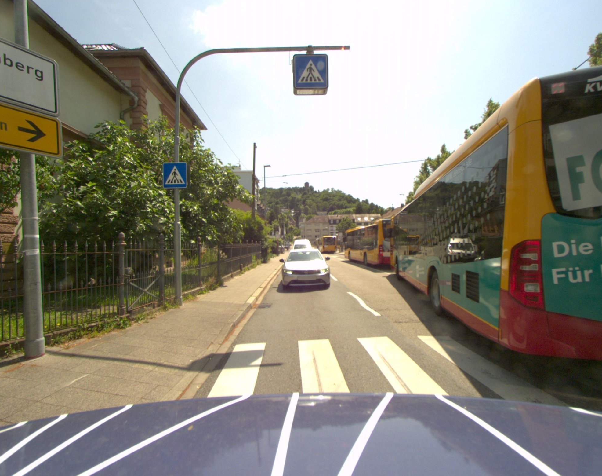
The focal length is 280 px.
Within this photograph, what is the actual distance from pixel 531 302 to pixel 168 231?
7710mm

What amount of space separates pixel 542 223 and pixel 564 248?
293 mm

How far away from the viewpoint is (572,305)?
250 centimetres

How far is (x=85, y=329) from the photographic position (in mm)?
4510

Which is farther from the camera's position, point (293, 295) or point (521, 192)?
point (293, 295)

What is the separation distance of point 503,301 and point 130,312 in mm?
6381

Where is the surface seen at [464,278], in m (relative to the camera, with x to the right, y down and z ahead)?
(2.35, 0.60, 4.03)

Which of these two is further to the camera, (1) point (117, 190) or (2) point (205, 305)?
(1) point (117, 190)

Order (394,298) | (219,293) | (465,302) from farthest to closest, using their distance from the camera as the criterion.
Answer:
1. (219,293)
2. (394,298)
3. (465,302)

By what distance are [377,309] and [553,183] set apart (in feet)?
15.9

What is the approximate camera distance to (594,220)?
2525mm

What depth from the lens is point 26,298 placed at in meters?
3.44

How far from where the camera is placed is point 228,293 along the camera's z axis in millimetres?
9244

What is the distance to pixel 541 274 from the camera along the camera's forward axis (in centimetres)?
262

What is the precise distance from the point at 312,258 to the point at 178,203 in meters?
5.79

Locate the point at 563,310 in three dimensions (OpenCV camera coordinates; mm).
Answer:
(2335, 657, 2497)

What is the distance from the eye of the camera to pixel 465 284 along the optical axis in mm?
4005

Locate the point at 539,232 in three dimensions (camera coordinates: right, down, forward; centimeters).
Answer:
(217, -5, 259)

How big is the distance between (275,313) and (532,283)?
18.7ft

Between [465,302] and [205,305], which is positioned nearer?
[465,302]

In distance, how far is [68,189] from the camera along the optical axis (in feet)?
21.7

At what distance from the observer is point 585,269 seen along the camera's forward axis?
8.17 ft

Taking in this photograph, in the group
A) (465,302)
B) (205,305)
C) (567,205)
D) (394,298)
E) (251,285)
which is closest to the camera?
(567,205)
